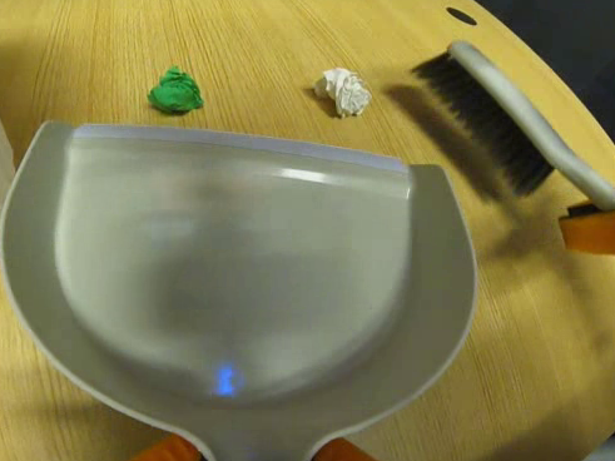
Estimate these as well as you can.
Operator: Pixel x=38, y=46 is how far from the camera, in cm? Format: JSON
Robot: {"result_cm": 23.2}
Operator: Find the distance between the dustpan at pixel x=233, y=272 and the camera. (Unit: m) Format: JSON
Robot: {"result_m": 0.156}
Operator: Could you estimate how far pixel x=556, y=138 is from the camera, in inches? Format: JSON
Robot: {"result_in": 8.7}
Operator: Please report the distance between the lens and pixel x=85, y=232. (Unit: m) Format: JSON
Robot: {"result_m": 0.143}
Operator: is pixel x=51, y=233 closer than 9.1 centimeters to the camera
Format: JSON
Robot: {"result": false}
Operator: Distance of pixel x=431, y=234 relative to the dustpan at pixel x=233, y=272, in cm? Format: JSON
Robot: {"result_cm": 9.0}
